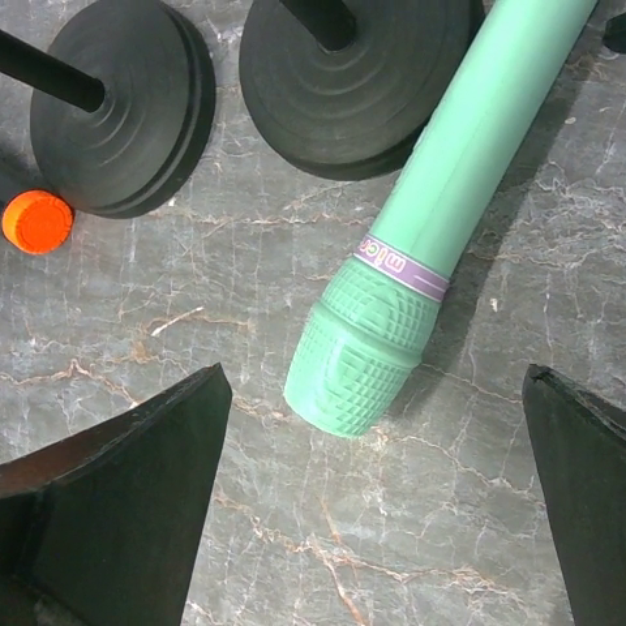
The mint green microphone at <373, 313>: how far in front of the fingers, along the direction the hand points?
About 0.041 m.
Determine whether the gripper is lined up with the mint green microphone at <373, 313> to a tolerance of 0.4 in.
No
